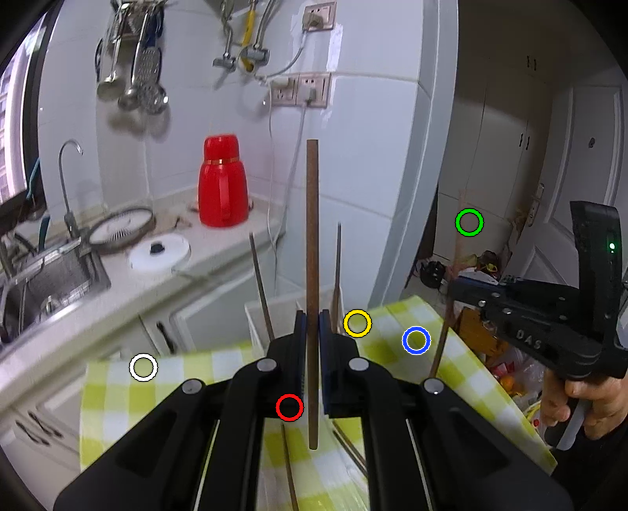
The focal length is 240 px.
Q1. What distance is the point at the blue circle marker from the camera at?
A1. roughly 47.0 cm

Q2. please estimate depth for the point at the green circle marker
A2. roughly 187.4 cm

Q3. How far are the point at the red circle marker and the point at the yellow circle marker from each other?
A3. roughly 45.8 cm

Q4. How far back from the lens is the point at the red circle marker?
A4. roughly 6.7 cm

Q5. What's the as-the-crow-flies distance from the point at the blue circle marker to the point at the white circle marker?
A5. roughly 55.4 cm

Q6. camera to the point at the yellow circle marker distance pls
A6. roughly 50.3 cm

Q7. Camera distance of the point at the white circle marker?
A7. roughly 33.4 cm

